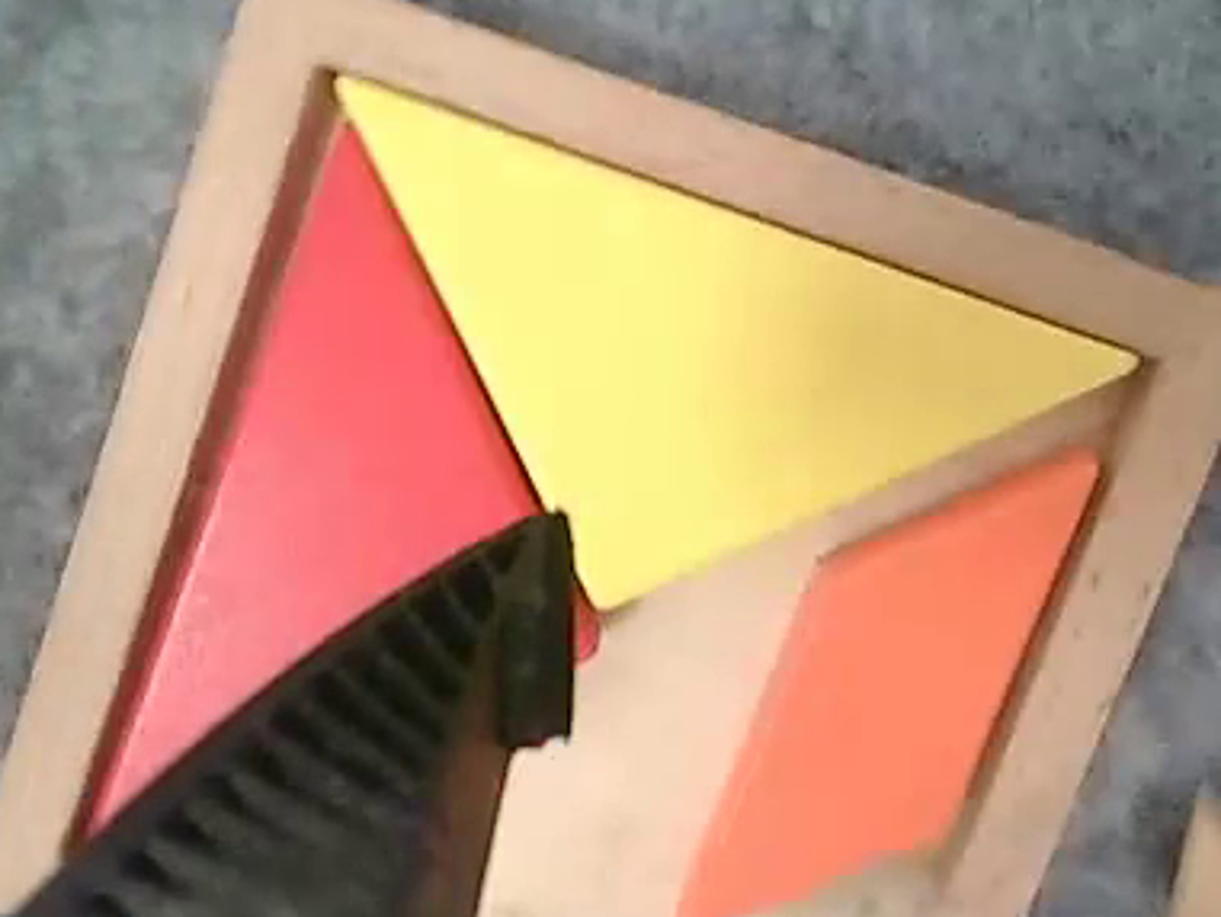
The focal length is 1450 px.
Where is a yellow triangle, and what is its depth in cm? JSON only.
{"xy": [658, 354], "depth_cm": 16.7}
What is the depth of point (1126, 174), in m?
0.17
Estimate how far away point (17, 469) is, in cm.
18.5
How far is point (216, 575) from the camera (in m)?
0.18
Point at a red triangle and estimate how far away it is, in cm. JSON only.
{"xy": [309, 498], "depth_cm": 17.3}
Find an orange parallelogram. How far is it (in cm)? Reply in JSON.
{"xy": [898, 690], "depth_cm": 17.2}
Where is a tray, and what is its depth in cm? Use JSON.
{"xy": [719, 136], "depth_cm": 16.6}
